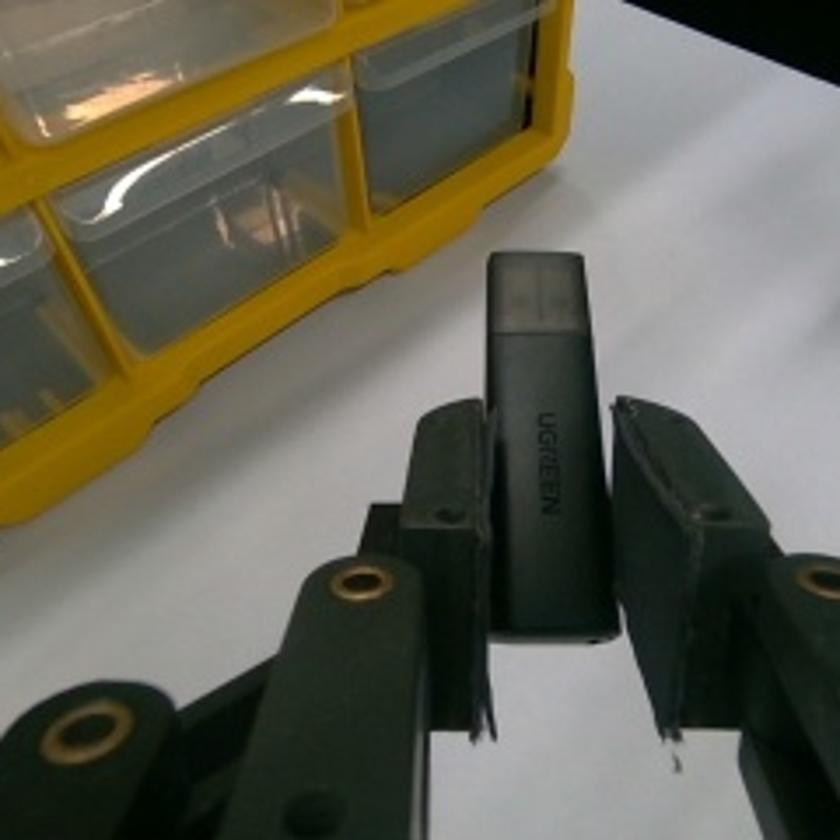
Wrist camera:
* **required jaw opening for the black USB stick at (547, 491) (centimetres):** 1.3
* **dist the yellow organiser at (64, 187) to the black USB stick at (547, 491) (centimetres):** 20.1
